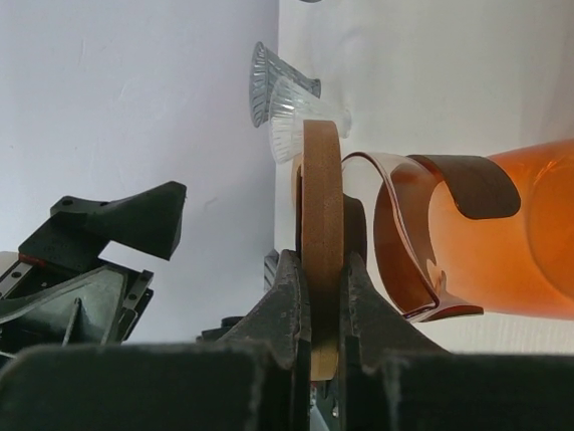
Is the spot at (569, 108) farther from the camera than the spot at (504, 26), or is it the other way around?
The spot at (504, 26)
Is the spot at (70, 357) farther from the camera than the spot at (232, 264), or is it the other way around?
The spot at (232, 264)
Is the spot at (222, 118) farther from the camera than the spot at (425, 1), or is it the other way around?
The spot at (222, 118)
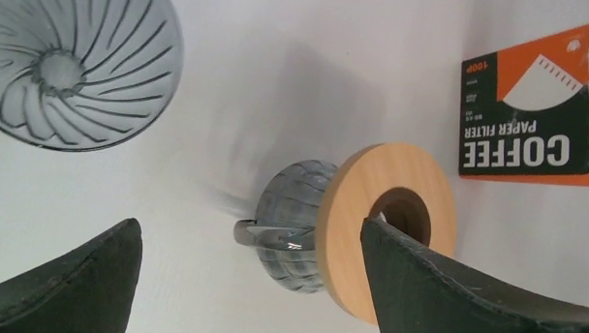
Is the spot at (48, 36) farther from the camera than the spot at (340, 18), or is it the other way around?
The spot at (340, 18)
Is the spot at (460, 317) farther from the camera than the spot at (201, 229), or is it the other way around?
The spot at (201, 229)
Is the spot at (180, 144) farther from the camera than the spot at (43, 319), or is it the other way around?
The spot at (180, 144)
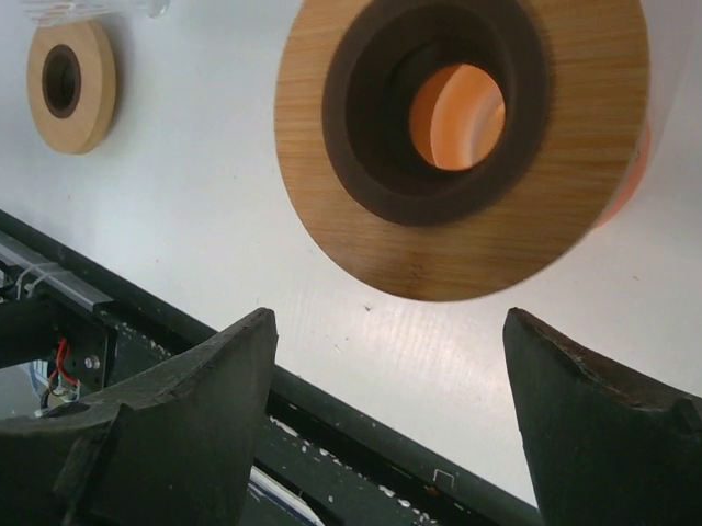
Is the spot at (393, 45) farther from the camera than the spot at (278, 192), or is it the other way around?
The spot at (278, 192)
Is the spot at (674, 462) farther from the camera than the spot at (328, 202), or is it the other way around?
The spot at (328, 202)
Is the spot at (661, 457) farther from the camera than the spot at (471, 338), or is it the other way around?
The spot at (471, 338)
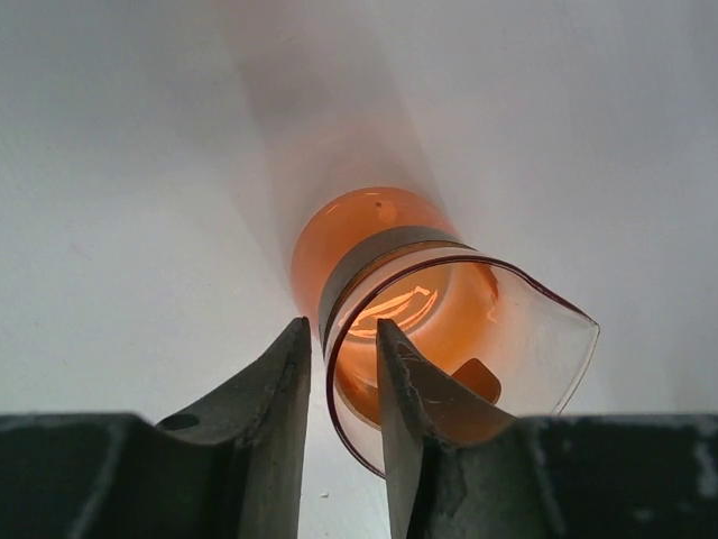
Is the spot at (460, 21) farther from the camera than the spot at (572, 257), or is it the other way around?
The spot at (572, 257)
